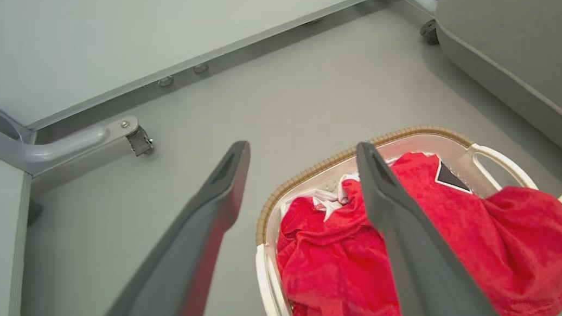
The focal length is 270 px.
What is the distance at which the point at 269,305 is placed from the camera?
25.1 centimetres

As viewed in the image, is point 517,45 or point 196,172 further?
point 196,172

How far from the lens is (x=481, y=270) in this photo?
0.258 meters

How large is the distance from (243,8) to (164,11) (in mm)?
160

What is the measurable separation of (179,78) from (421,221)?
72.2cm

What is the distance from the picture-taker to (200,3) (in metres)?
0.512

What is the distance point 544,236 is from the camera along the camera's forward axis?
9.52 inches

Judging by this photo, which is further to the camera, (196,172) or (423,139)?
(196,172)

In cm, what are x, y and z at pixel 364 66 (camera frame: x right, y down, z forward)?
(20.2, -22.2, 61.6)

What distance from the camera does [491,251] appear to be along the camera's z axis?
265 mm

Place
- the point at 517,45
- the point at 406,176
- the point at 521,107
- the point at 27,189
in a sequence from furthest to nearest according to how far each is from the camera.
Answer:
the point at 27,189
the point at 521,107
the point at 517,45
the point at 406,176

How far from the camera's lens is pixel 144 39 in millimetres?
523

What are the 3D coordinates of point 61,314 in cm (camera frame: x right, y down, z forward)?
(-35.6, 25.5, 44.7)

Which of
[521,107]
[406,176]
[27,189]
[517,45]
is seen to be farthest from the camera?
[27,189]

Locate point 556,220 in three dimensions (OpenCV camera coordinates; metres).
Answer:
(0.271, 0.063, 0.241)

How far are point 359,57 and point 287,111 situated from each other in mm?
240

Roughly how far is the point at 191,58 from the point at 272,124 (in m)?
0.243

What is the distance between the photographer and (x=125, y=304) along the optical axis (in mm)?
56

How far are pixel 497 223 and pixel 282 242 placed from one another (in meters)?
0.240

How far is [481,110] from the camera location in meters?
0.511

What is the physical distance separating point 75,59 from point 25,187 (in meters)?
0.250

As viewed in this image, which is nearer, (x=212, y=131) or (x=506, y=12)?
(x=506, y=12)

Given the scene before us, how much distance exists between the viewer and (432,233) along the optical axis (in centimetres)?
6.8
